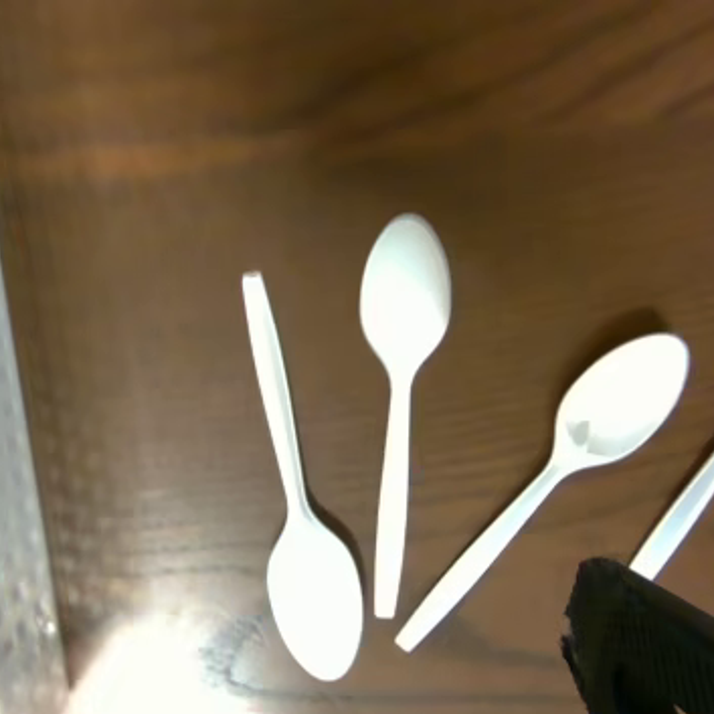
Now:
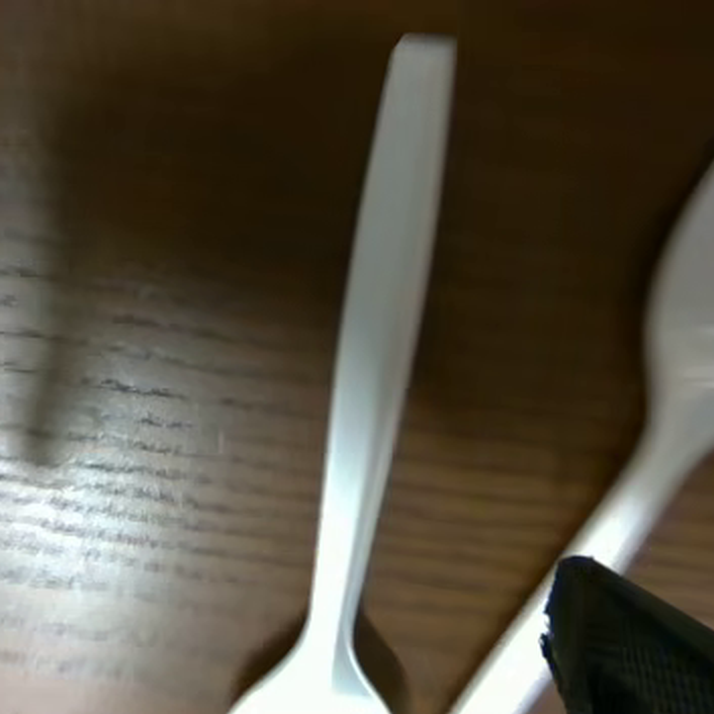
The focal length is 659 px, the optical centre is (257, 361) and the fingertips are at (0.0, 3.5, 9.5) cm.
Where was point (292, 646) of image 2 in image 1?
[285, 522]
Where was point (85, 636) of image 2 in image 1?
[199, 548]
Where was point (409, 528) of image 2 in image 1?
[319, 453]
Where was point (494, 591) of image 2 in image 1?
[370, 474]
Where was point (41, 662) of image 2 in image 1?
[183, 570]
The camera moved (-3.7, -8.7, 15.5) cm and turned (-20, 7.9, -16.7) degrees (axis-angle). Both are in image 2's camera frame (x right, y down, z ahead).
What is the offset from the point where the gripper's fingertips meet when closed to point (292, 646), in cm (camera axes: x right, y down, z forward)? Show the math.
Same point in image 1: (285, 522)
Lens distortion: small
With the camera's turn undone = (285, 522) rotated by (20, -7.9, 16.7) degrees = (181, 280)
Disparity in y = 280 - 646 = -366 px
Pixels from centre = 280 - 361 = -81 px
Depth = (focal length * move down - pixels from centre * move ahead) / disparity = (659 * (-8.7) - (-81) * 15.5) / (-366) = (-5733.3 - (-1255.5)) / (-366) = -4477.8 / (-366) = 12.2 cm
Right of the camera = (x - centre x) * depth / focal length = (292 - 257) * 12.2 / 659 = 0.6 cm
Down from the camera = (y - centre y) * depth / focal length = (646 - 361) * 12.2 / 659 = 5.3 cm
From the fingertips = (right, down, depth) - fingertips = (0.6, 5.3, 12.2) - (0.0, 3.5, 9.5) = (0.6, 1.8, 2.7) cm
Is that point where the fingertips would close? no
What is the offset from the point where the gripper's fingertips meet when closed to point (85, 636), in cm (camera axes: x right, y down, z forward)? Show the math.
Same point in image 1: (199, 548)
Lens distortion: small
With the camera's turn undone = (199, 548) rotated by (20, -7.9, 16.7) degrees = (91, 280)
Disparity in y = 280 - 636 = -356 px
Pixels from centre = 280 - 361 = -81 px
Depth = (focal length * move down - pixels from centre * move ahead) / disparity = (659 * (-8.7) - (-81) * 15.5) / (-356) = (-5733.3 - (-1255.5)) / (-356) = -4477.8 / (-356) = 12.6 cm
Right of the camera = (x - centre x) * depth / focal length = (85 - 257) * 12.6 / 659 = -3.3 cm
Down from the camera = (y - centre y) * depth / focal length = (636 - 361) * 12.6 / 659 = 5.3 cm
From the fingertips = (right, down, depth) - fingertips = (-3.3, 5.3, 12.6) - (0.0, 3.5, 9.5) = (-3.3, 1.8, 3.1) cm
Is that point where the fingertips would close? no
